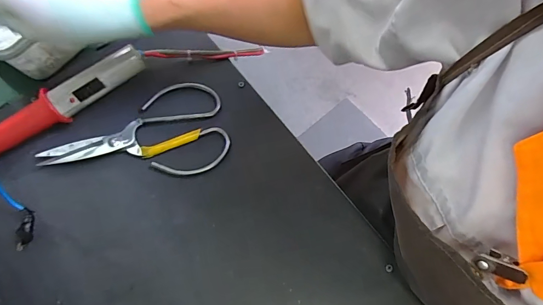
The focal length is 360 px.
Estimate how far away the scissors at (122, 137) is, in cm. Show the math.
Edge pixels: (42, 167), (203, 84)
Actual size across the view ≈ 20.7 cm
Apparent size = √((203 − 42)² + (167 − 84)²) = 181 px
Distance from the camera = focal length × actual size ÷ apparent size = 360 × 20.7 ÷ 181 = 41.2 cm
